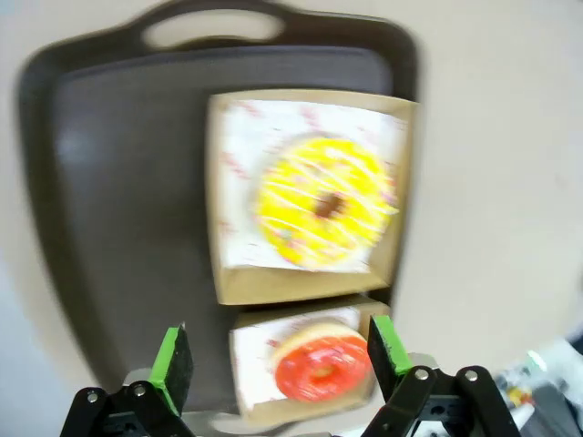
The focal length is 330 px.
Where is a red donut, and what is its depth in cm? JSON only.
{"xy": [321, 363], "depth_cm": 27.9}
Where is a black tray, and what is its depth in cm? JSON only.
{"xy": [114, 106], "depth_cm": 20.2}
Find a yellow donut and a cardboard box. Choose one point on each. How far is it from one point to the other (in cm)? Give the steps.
Yellow donut: pixel (324, 208), depth: about 22.9 cm
Cardboard box: pixel (241, 286), depth: about 24.7 cm
Offset in the image plane: about 8.4 cm
Depth offset = 24.7 - 22.9 = 1.8 cm
Total distance = sqrt(offset in the image plane^2 + depth offset^2) = sqrt(8.4^2 + 1.8^2) = 8.6 cm
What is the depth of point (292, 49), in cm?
21.2
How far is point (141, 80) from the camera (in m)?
0.200
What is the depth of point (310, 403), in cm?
31.9
